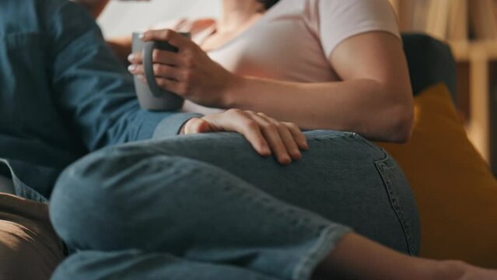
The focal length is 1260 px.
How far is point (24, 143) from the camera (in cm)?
164.9
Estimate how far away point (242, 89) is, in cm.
153.6
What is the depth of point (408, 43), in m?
1.777
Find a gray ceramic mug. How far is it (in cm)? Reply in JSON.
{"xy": [152, 87], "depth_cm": 156.0}
